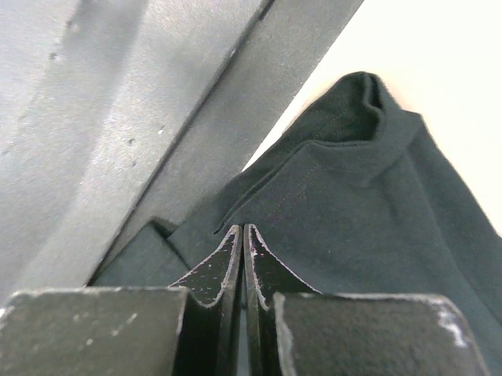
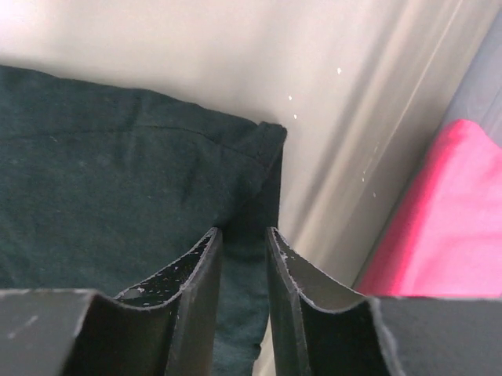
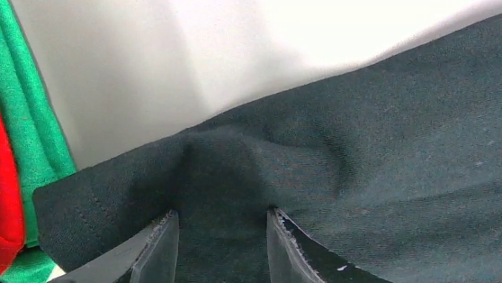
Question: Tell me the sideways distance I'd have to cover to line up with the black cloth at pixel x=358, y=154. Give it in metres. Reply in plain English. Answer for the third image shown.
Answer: The TCP must translate sideways to align with the black cloth at pixel x=358, y=154, by 0.051m to the right.

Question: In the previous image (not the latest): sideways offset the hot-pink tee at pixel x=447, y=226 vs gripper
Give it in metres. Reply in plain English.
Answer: The sideways correction needed to align the end effector with the hot-pink tee at pixel x=447, y=226 is 0.099m to the right.

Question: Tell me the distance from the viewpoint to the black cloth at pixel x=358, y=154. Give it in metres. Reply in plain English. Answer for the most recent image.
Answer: Relative to the camera, the black cloth at pixel x=358, y=154 sits at a depth of 0.129m.

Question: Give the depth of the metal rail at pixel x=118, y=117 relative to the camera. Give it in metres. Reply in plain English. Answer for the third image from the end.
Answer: Along the camera's viewing axis, the metal rail at pixel x=118, y=117 is 0.138m out.

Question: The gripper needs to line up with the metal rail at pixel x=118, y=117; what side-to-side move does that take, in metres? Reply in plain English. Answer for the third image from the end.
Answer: The arm's lateral step to align the jaws with the metal rail at pixel x=118, y=117 is 0.056m to the left.

